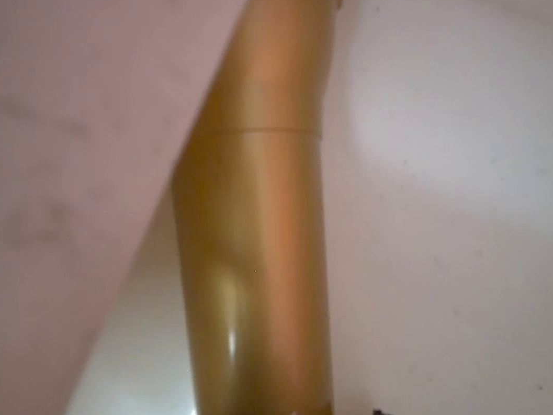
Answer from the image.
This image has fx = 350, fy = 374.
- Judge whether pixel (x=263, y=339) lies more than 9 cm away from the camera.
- no
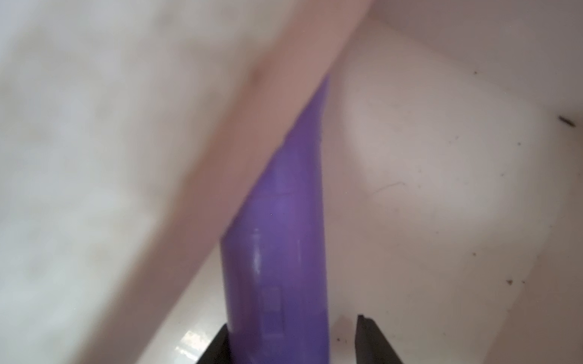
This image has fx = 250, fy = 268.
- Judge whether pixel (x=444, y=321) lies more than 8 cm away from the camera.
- yes
